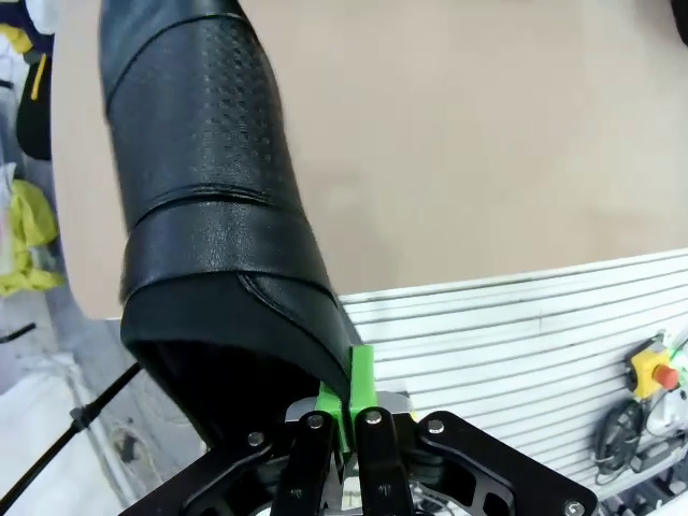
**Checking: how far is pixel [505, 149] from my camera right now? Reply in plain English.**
It's roughly 360 mm from the lens.

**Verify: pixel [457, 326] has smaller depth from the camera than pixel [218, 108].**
no

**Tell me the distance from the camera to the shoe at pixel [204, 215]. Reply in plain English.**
That's 111 mm.

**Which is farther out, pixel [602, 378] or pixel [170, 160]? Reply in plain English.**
Pixel [602, 378], it's more distant.

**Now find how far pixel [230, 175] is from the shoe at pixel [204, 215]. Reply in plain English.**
I get 15 mm.

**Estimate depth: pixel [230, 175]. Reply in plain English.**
About 117 mm from the camera.

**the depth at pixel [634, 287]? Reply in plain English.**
Somewhere near 543 mm.

